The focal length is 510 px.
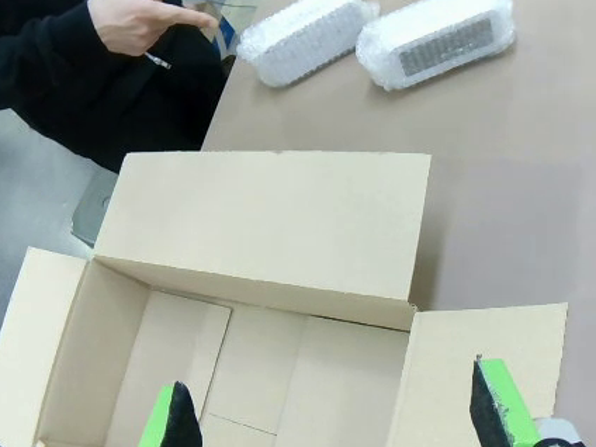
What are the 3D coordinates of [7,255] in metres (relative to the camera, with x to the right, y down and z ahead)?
(-1.542, 0.157, 2.394)

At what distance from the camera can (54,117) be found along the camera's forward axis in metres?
0.725

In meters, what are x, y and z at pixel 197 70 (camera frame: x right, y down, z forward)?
(-0.182, -0.277, 0.882)

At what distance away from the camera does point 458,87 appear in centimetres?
53.7

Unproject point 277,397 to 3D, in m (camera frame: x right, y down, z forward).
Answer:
(-0.021, 0.170, 0.479)

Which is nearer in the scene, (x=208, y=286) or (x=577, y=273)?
(x=577, y=273)

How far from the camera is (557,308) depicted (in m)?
0.259

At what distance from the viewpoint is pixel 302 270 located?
1.326 ft

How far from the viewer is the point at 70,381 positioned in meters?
0.500

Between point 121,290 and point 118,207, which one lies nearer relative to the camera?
point 118,207

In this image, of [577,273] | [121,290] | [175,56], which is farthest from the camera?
[175,56]

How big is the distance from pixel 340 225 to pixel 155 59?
1.746ft

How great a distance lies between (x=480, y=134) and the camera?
0.505m

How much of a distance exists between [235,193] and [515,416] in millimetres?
380

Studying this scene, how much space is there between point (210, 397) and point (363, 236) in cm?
25.3

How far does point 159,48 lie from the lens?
79.4 cm

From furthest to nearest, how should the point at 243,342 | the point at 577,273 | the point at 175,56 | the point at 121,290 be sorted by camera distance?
the point at 175,56 → the point at 121,290 → the point at 243,342 → the point at 577,273

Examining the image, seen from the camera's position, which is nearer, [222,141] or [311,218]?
[311,218]

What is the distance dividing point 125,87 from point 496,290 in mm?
625

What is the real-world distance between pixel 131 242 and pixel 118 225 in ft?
0.103

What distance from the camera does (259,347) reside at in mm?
508

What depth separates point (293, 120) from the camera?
2.020ft

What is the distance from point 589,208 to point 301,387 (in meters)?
0.327
